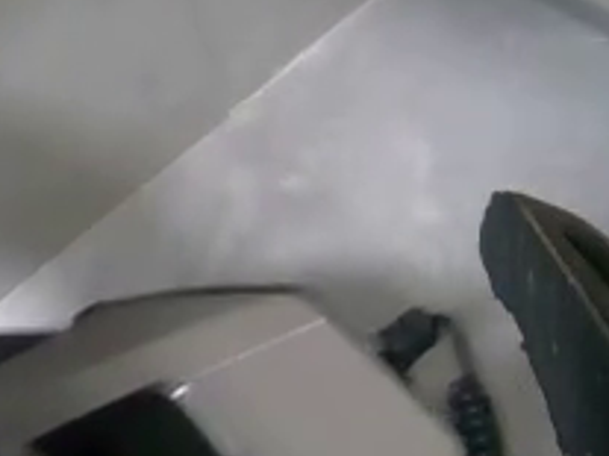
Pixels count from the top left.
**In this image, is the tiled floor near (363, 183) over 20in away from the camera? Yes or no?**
yes

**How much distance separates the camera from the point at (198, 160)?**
0.938m

